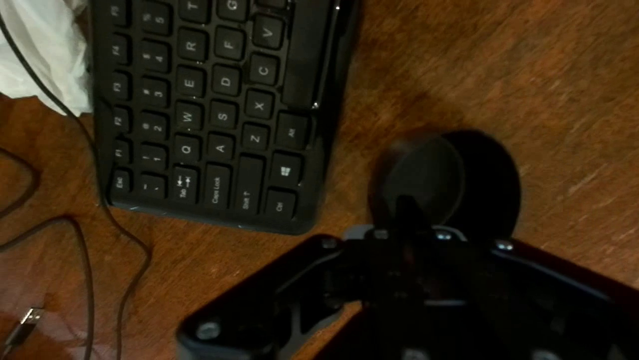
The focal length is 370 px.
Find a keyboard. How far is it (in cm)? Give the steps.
Pixel: (220, 112)
Endpoints: (94, 117), (338, 117)
Apparent span = 338 - 94 = 244 px
Physical span: about 13.8 cm
Depth = focal length * physical span / apparent span = 370 * 13.8 / 244 = 20.9 cm
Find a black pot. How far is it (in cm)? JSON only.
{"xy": [445, 175], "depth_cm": 21.9}
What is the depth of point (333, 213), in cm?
24.4
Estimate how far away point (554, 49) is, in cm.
19.5
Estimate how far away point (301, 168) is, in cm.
21.8
